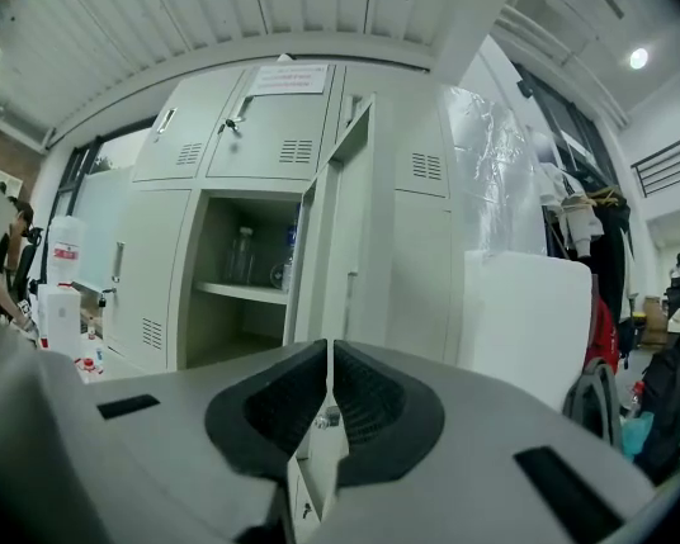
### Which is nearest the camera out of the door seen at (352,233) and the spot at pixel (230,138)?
I'd say the door seen at (352,233).

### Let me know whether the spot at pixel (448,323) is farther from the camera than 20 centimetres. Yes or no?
yes

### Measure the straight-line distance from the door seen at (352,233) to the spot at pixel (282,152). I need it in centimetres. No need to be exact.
Somewhere around 32 centimetres.

